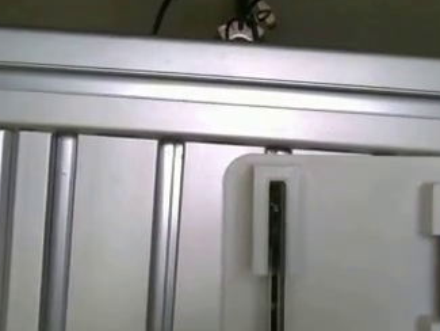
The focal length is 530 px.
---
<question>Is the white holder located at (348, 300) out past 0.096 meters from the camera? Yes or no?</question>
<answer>Yes.</answer>
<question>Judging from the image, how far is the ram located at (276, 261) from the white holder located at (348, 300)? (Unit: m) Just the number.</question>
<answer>0.038</answer>
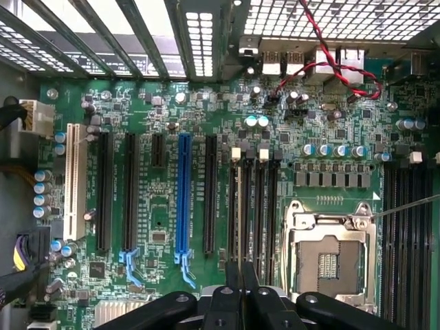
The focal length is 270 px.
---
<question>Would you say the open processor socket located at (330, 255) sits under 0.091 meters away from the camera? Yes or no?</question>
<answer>No.</answer>
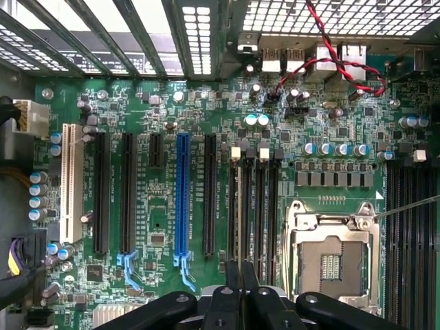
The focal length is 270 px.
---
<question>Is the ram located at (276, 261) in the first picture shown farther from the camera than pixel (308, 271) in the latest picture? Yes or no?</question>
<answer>No.</answer>
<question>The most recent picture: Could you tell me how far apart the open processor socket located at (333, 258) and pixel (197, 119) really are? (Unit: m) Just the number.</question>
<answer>0.151</answer>
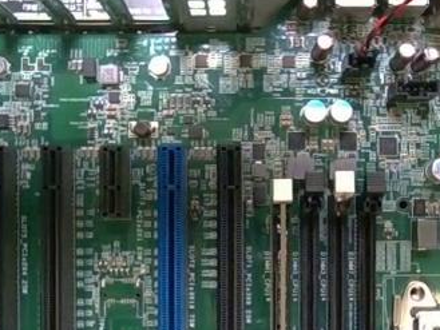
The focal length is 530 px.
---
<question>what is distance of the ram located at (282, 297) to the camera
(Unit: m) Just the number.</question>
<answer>0.181</answer>
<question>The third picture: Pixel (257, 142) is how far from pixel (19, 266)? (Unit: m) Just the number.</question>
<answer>0.180</answer>
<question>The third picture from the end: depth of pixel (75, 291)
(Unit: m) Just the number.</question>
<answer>0.209</answer>
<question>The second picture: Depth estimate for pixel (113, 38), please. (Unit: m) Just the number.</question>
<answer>0.150</answer>
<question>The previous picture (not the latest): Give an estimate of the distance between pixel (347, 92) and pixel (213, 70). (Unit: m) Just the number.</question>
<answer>0.108</answer>
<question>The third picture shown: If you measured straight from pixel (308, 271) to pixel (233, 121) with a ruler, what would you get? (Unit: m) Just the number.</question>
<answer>0.130</answer>
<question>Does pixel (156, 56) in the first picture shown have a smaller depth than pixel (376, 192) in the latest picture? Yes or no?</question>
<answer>No.</answer>
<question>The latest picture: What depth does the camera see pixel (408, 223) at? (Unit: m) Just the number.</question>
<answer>0.186</answer>
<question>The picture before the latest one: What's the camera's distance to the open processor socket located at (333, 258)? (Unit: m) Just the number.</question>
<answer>0.210</answer>
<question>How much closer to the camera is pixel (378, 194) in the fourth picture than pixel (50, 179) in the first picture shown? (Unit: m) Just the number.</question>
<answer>0.026</answer>
